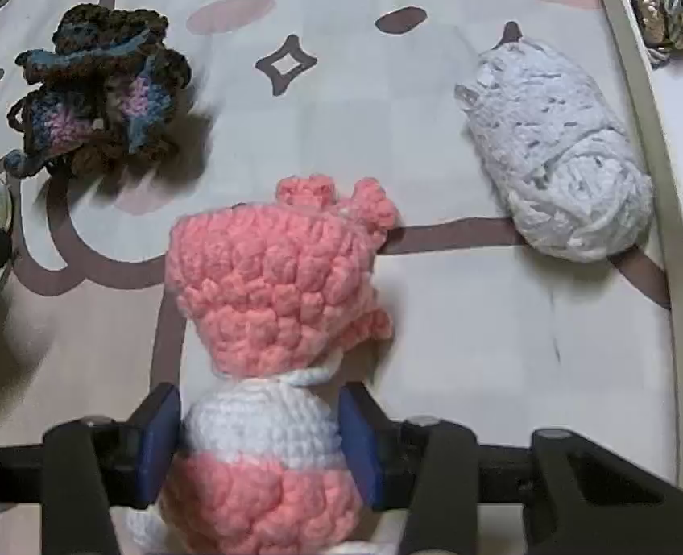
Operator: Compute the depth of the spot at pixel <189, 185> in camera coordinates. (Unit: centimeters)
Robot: 23.7 centimeters
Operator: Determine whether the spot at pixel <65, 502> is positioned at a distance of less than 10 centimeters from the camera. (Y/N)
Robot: Y
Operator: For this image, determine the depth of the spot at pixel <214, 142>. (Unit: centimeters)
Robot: 24.3 centimeters
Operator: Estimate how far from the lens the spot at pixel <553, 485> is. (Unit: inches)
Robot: 3.0 inches
